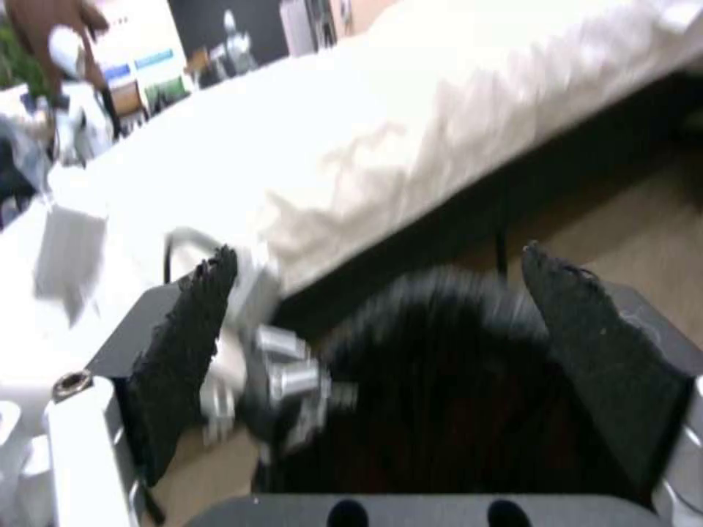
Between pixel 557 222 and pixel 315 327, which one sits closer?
pixel 315 327

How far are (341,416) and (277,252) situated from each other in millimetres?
354

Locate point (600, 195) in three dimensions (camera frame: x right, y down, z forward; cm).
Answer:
(91.4, -19.7, 129.4)

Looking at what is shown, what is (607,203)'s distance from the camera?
49.34 inches

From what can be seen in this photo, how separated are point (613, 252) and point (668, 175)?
456mm

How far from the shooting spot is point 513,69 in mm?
734

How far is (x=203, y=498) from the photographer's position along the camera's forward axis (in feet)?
2.717

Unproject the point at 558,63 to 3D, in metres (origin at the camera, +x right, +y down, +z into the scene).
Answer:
(0.452, -0.333, 0.768)

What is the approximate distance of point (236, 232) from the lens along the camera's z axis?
1.986 ft

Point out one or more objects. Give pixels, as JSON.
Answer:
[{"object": "bin", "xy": [439, 410]}]

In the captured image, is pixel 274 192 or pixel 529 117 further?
pixel 529 117

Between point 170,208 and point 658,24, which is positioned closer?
point 170,208

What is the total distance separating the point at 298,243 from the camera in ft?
2.145

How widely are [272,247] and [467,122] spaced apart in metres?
0.432

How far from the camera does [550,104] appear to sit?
2.578 feet

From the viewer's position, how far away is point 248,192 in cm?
60.7

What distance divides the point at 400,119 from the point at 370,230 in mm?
169

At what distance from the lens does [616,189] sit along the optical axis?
1.296 m
